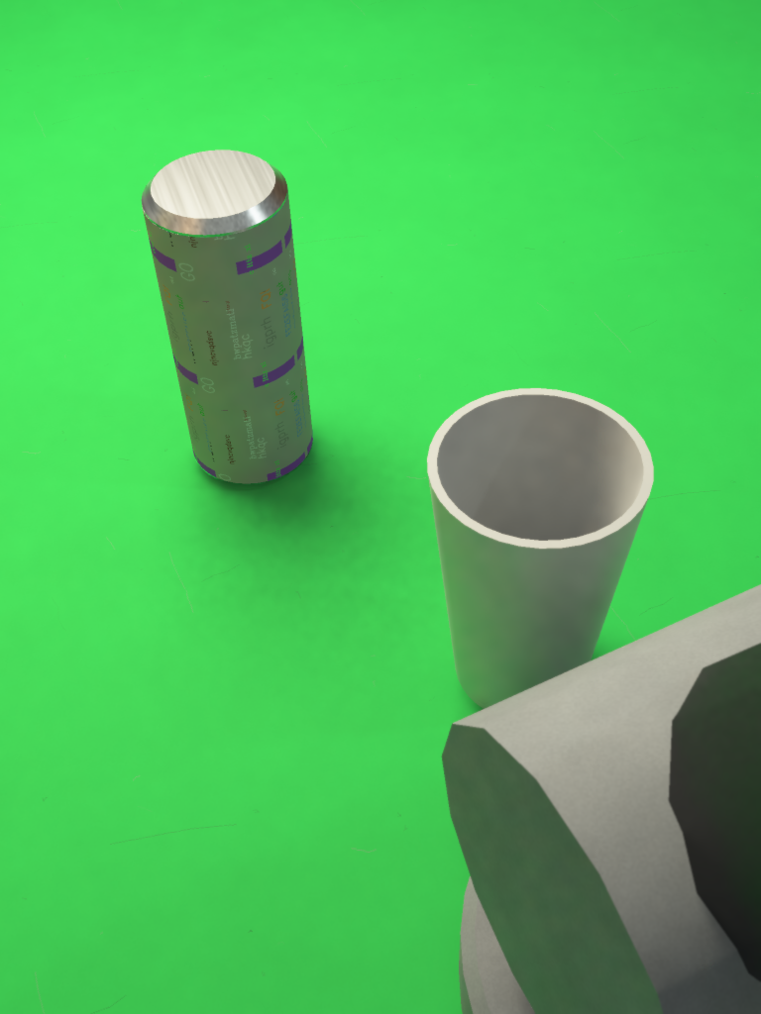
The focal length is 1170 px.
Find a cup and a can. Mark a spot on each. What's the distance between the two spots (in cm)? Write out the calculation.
Cup: at (538, 494), depth ≈ 40.8 cm
Can: at (232, 312), depth ≈ 43.2 cm
Difference in the image plane ≈ 12.9 cm
Depth difference = 43.2 - 40.8 = 2.4 cm
Total distance = √(difference in the image plane² + depth difference²) = √(12.9² + 2.4²) = 13.1 cm
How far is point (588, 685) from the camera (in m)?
0.26
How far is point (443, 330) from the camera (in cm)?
57.2
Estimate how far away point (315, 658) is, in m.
0.44
